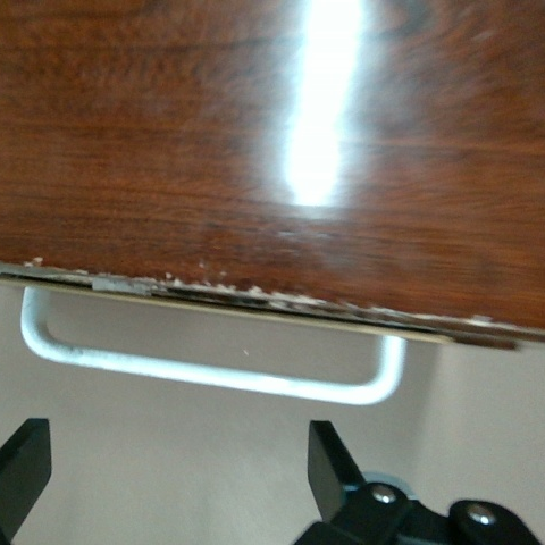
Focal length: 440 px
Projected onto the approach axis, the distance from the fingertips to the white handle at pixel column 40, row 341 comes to 3.2 centimetres.
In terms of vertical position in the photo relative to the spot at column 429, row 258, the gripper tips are further down.
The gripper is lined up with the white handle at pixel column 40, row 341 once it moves 6.3 centimetres to the left and 3.1 centimetres up.
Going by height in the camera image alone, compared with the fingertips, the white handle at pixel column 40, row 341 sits higher.
